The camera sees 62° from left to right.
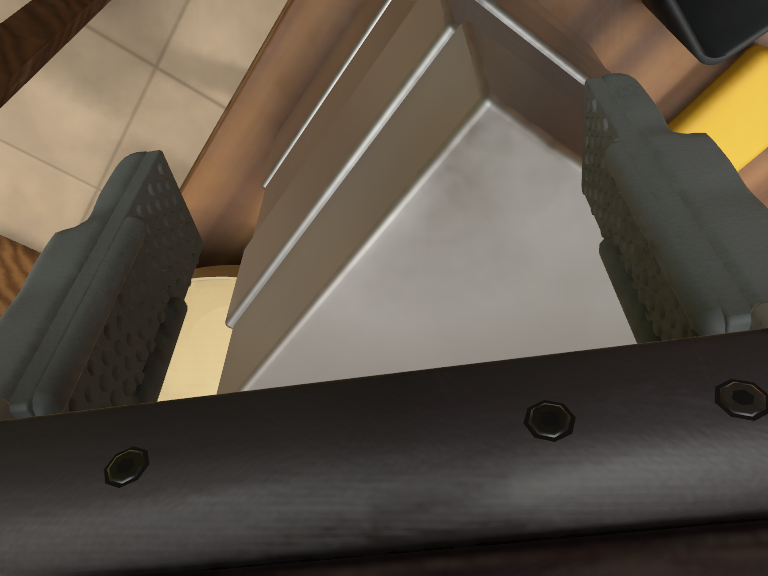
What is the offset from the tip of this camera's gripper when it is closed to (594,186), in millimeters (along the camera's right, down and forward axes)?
(48, 6, -10)

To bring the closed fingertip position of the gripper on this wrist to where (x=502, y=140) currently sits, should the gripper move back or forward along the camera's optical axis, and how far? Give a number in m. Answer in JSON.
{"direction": "forward", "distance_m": 0.019}

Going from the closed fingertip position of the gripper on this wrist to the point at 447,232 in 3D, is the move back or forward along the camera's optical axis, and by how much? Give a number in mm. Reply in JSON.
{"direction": "forward", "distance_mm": 39}

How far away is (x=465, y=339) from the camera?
0.219 meters

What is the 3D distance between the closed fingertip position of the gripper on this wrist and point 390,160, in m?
0.055

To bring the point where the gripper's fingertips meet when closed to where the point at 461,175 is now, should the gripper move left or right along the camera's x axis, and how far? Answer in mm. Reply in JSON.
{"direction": "right", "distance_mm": 23}

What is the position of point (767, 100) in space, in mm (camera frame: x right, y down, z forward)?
(236, -115, 393)

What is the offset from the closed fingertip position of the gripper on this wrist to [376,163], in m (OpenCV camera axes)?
(-0.001, -0.014, 0.065)

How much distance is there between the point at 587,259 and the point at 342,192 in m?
0.092

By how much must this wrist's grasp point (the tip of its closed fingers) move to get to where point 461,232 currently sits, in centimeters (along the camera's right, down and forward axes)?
(2.5, 1.2, 3.9)

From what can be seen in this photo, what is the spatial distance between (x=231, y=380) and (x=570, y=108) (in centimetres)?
16.0

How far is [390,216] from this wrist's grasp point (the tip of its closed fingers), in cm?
3.6

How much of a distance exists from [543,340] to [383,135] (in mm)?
90

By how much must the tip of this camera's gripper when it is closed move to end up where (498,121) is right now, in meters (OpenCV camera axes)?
(0.032, -0.015, 0.016)

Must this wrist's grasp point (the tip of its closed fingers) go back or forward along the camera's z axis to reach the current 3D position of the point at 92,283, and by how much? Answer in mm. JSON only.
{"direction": "back", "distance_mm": 40}

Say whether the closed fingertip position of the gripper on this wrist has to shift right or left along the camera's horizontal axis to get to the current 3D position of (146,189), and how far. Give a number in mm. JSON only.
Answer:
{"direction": "left", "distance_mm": 49}

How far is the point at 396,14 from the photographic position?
0.954 ft

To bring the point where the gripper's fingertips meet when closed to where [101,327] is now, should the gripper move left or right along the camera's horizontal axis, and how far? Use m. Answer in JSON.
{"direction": "left", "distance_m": 0.046}

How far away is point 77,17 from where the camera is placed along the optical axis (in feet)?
2.903

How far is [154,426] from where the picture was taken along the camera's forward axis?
0.070m
